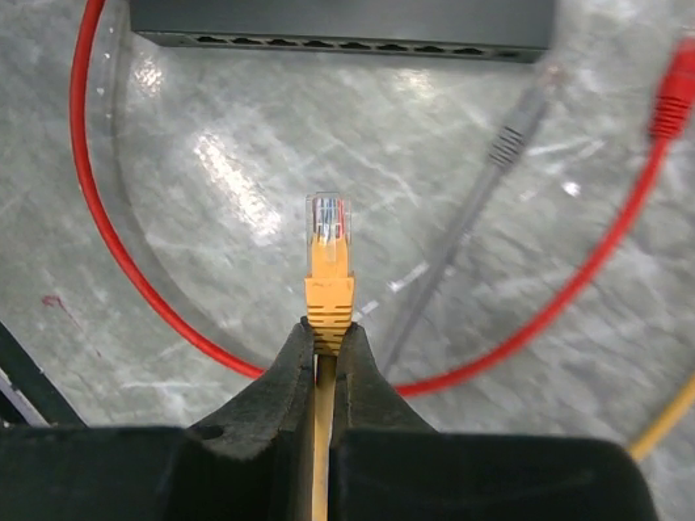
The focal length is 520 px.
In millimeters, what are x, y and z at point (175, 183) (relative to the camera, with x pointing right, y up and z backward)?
(-78, 35, -233)

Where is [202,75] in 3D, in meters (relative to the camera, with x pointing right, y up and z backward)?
(-0.063, 0.080, -0.224)

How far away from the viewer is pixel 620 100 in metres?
0.207

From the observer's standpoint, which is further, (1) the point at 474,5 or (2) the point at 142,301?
(2) the point at 142,301

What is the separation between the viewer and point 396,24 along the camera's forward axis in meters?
0.191

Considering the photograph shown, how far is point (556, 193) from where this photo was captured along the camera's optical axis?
0.215 meters

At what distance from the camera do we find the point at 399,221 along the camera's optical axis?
0.737ft

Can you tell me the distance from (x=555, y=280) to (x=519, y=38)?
0.324ft

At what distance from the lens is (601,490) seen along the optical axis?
0.102 feet

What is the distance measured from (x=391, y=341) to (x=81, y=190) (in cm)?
15.9

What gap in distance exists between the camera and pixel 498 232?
0.723 feet

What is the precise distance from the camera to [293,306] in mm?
236

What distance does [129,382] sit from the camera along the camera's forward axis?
0.253 meters

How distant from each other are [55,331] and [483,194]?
0.702 feet

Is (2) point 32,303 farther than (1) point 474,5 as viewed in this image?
Yes

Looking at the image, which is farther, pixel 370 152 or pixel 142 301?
pixel 142 301

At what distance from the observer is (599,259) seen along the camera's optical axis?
8.47 inches

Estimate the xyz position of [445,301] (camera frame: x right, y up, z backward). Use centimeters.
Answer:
(4.3, -1.8, -22.8)

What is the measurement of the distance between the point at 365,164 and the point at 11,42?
169 mm

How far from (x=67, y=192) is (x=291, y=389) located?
19.7 centimetres

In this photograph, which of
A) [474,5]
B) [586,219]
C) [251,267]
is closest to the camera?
[474,5]

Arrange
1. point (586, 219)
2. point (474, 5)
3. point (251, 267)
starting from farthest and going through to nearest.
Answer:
point (251, 267) → point (586, 219) → point (474, 5)

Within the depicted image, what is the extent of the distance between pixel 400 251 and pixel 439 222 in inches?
0.83
